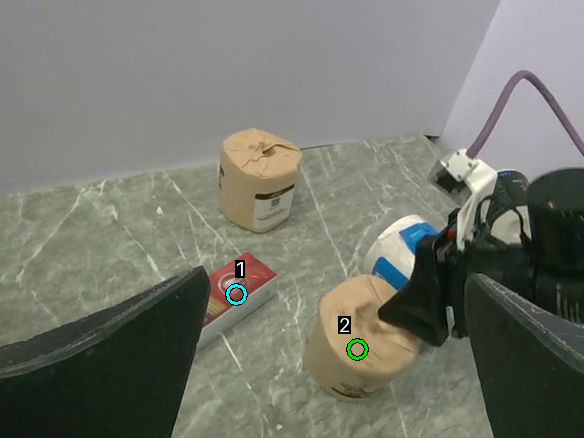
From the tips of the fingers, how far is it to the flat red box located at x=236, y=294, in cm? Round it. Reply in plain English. The gap is 42 cm.
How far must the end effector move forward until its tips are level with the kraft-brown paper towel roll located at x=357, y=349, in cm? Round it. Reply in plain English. 11 cm.
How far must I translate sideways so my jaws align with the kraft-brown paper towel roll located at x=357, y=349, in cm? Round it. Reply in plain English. From here, 1 cm to the right.
